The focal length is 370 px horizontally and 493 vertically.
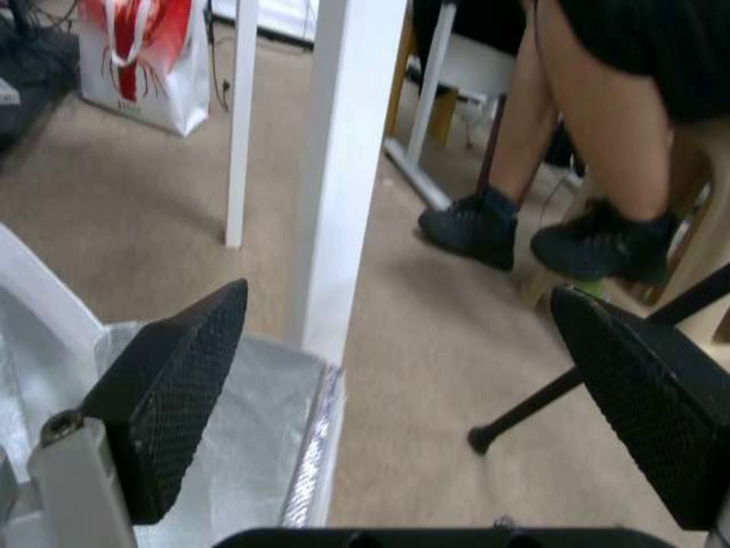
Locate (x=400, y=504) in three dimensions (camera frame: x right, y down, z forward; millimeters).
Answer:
(41, 212, 455)

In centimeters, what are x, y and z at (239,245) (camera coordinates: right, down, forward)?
(-26.0, -4.5, 75.6)

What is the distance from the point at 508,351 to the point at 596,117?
0.352m

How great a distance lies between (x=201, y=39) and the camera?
3.462ft

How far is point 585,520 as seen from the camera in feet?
1.676

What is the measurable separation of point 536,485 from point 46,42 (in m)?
1.421

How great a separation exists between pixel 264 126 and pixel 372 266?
714 millimetres

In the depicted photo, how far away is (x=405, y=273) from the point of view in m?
0.861

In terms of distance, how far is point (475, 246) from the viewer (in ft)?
3.310

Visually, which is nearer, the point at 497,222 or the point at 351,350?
the point at 351,350

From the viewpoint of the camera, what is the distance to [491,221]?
1.006 metres

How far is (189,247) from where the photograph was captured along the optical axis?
714 mm

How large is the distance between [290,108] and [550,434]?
52.97 inches

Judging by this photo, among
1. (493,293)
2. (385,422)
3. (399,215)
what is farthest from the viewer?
(399,215)

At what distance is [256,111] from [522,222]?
1041 millimetres

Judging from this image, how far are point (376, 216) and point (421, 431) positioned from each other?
578 mm

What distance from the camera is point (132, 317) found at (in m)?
0.557

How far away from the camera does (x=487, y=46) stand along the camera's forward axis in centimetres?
127.1

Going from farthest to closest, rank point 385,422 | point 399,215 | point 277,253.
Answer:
point 399,215 > point 277,253 > point 385,422

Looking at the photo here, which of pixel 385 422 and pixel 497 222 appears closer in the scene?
pixel 385 422

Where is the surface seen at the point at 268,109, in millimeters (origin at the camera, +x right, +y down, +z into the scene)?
(-387, -487, 1454)

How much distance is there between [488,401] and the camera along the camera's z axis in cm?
62.2

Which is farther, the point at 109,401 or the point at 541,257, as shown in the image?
the point at 541,257
